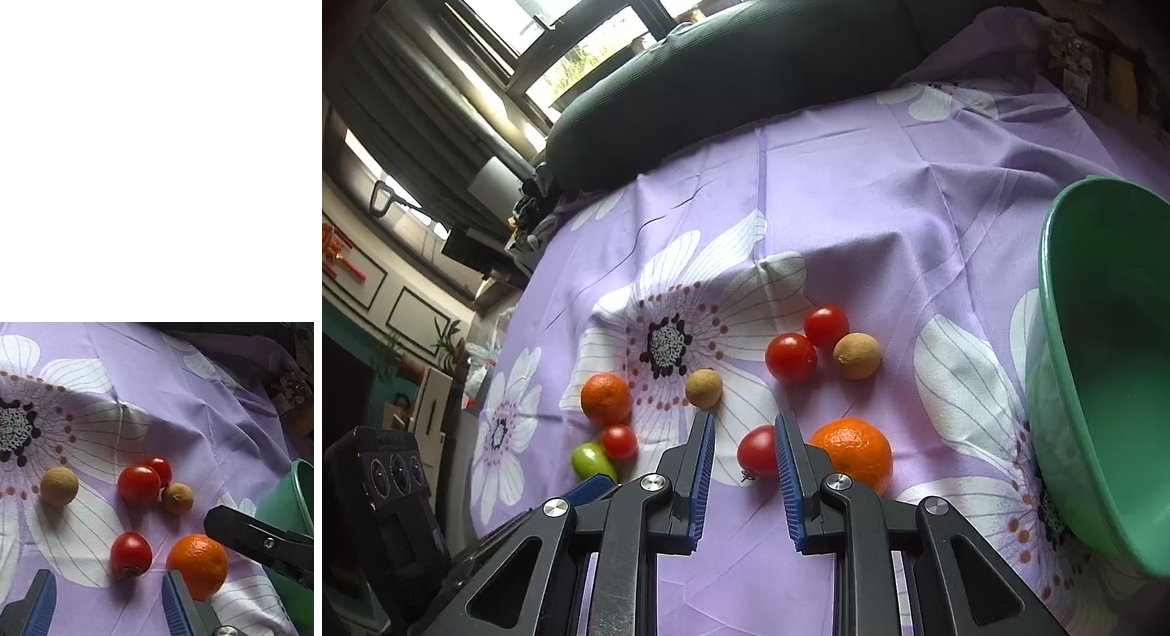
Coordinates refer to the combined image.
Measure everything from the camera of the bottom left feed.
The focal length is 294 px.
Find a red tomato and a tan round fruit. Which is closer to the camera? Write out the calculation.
Red tomato: at (131, 553), depth ~ 17.8 cm
Tan round fruit: at (177, 497), depth ~ 23.2 cm
Comparison: 17.8 < 23.2
Answer: red tomato
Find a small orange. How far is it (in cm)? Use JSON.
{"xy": [197, 564], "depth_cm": 18.2}
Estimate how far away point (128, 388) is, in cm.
27.0
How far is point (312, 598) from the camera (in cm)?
20.4
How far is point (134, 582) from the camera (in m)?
0.19
